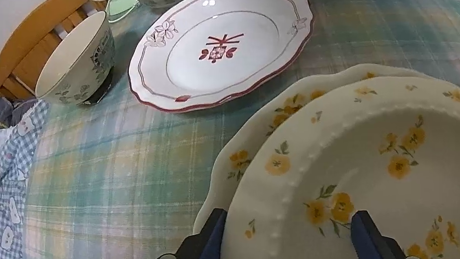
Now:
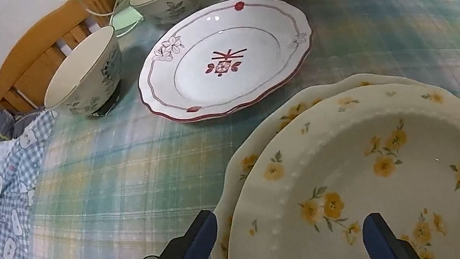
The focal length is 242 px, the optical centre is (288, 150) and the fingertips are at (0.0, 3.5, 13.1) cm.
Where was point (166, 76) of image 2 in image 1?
[158, 62]
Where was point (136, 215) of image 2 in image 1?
[124, 209]
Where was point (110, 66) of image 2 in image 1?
[101, 53]
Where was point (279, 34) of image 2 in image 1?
[278, 19]
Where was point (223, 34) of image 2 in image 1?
[219, 18]
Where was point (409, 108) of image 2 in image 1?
[429, 105]
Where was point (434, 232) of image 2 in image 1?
[447, 243]
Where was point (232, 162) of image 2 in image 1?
[220, 158]
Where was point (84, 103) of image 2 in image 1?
[74, 91]
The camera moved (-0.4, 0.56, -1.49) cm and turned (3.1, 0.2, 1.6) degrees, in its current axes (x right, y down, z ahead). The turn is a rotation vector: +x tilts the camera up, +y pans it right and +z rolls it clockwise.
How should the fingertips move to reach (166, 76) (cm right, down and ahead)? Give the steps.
Same point in image 1: (158, 62)
Lens distortion: too large to triangulate
Depth ~ 21.9 cm
Right of the camera ~ -12.5 cm
Down from the camera ~ -7.6 cm
Offset = (right, down, depth) - fingertips = (-12.5, -7.6, 21.9) - (0.0, 3.5, 13.1) = (-12.5, -11.1, 8.8) cm
Would closing now pinch that exact spot? no
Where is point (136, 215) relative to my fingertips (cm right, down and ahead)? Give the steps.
Same point in image 1: (124, 209)
Lens distortion: too large to triangulate
Depth ~ 17.3 cm
Right of the camera ~ -13.0 cm
Down from the camera ~ 5.6 cm
Offset = (right, down, depth) - fingertips = (-13.0, 5.6, 17.3) - (0.0, 3.5, 13.1) = (-13.0, 2.1, 4.2) cm
Would closing now pinch that exact spot? no
